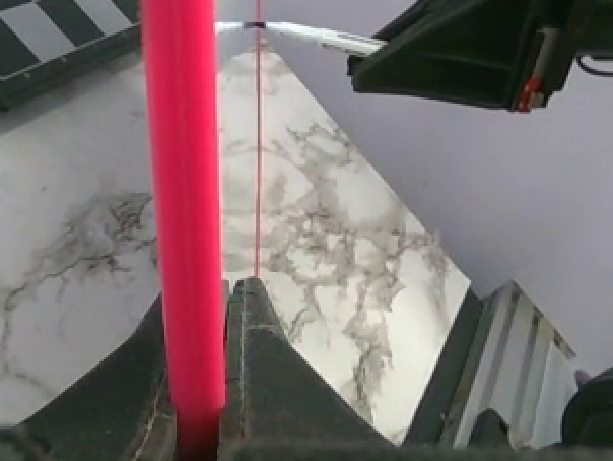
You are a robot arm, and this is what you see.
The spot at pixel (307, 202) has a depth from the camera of 57.9 cm.
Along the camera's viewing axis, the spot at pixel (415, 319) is 59.5 cm out.
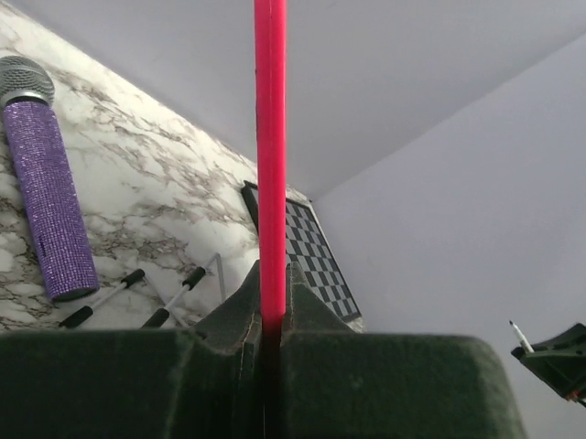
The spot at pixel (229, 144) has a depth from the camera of 77.5 cm.
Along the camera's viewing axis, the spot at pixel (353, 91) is 76.8 cm out.
